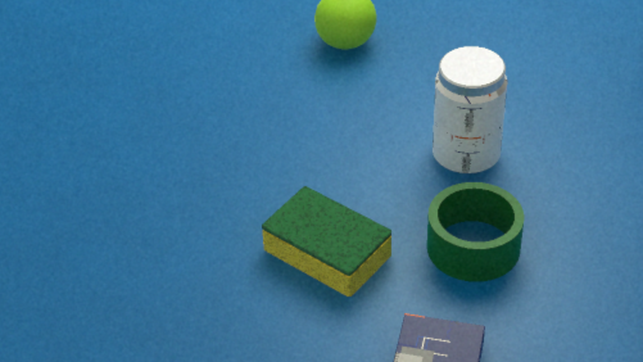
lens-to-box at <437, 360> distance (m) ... 1.21
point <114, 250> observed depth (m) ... 1.36
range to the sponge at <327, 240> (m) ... 1.31
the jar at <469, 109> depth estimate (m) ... 1.36
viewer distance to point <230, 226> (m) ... 1.38
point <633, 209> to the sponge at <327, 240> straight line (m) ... 0.33
